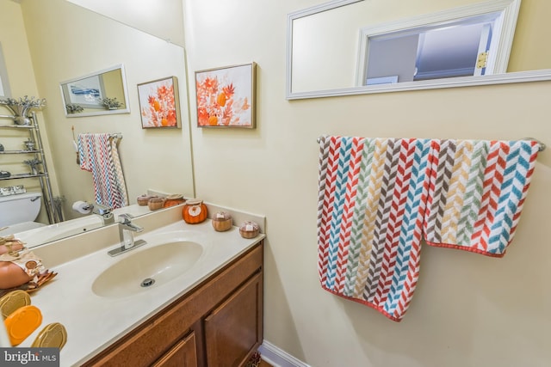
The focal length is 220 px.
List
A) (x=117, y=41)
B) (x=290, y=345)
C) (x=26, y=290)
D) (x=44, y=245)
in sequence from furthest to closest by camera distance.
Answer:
(x=290, y=345) → (x=117, y=41) → (x=44, y=245) → (x=26, y=290)

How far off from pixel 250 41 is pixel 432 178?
1.02 meters

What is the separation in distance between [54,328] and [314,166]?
1009 millimetres

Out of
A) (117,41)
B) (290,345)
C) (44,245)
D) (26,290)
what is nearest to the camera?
(26,290)

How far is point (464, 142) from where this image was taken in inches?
28.2

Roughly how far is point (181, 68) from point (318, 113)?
0.92 metres

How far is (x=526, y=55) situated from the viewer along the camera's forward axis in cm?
68

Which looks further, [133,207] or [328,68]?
[133,207]

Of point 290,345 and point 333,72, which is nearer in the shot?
point 333,72

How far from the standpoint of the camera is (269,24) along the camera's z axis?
1033 mm

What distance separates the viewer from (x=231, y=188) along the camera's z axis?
1337 millimetres

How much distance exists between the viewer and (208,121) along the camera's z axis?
4.17 ft

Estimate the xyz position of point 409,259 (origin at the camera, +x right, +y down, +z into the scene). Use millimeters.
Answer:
(517, 296, 842)

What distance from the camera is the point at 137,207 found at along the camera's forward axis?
4.18 ft

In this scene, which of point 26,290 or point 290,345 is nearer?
point 26,290

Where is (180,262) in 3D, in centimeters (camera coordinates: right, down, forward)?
(-52, 43, 119)

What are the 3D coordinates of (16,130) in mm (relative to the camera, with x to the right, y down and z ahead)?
(-999, -206, 842)

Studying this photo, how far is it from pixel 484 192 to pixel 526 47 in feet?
1.52

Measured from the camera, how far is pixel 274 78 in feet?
3.50

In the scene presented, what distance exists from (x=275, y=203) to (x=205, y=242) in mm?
430

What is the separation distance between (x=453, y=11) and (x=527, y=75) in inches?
12.3

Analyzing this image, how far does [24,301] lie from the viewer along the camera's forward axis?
0.66 m

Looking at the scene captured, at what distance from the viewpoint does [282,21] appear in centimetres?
100
